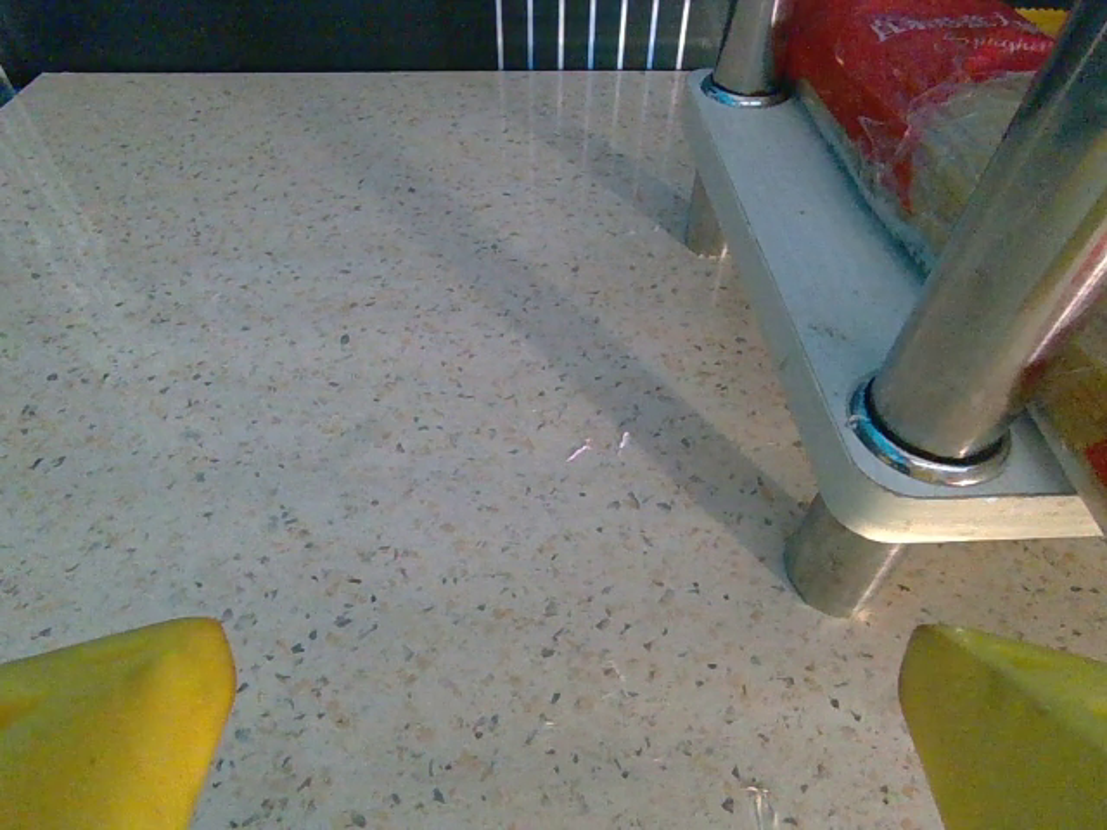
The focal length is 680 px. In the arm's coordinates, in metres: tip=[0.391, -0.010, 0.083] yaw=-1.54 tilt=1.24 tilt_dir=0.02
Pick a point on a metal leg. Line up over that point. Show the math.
Metal leg: pixel (836, 566)
Where the gripper would land: (551, 803)
Offset right in the image: about 0.068 m
Offset up in the image: about 0.048 m
Image right, in the arm's axes = (cos(yaw), sin(yaw)) = (cos(-1.54), sin(-1.54)) = (0.031, -1.000)
Image up, in the arm's axes = (-sin(yaw), cos(yaw)) = (1.000, 0.031)
Move = offset right * image right + offset up * image up = 0.068 * (0.031, -1.000) + 0.048 * (1.000, 0.031) = (0.050, -0.067) m
Target = tip + move = (0.391, -0.010) + (0.050, -0.067) = (0.441, -0.077) m
Length of the move = sqrt(0.050^2 + (-0.067)^2) = 0.084 m
Lined up before the move (within 0.02 m)? 0.084 >= 0.02, so no
